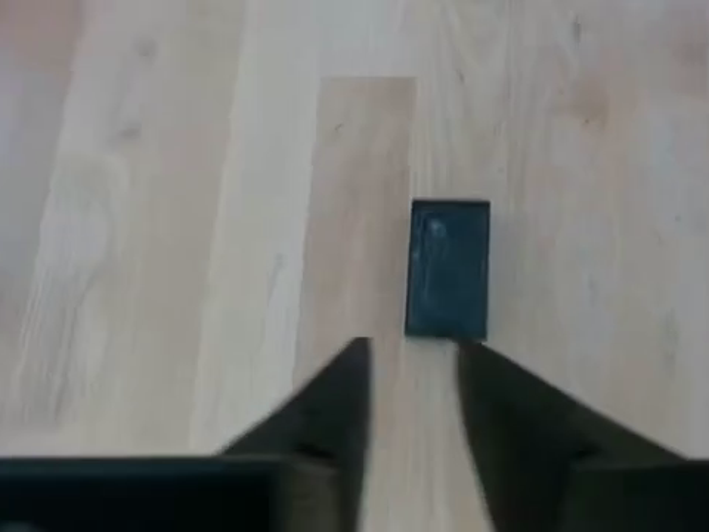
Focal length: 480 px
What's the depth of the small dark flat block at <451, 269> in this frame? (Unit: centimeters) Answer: approx. 19.6 centimeters
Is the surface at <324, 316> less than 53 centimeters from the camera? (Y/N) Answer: Y
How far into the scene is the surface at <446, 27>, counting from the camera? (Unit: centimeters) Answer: approx. 23.6 centimeters
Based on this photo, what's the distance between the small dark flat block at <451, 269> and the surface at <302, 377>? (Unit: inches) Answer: approx. 3.2 inches
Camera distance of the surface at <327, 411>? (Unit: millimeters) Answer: approx. 71 millimeters
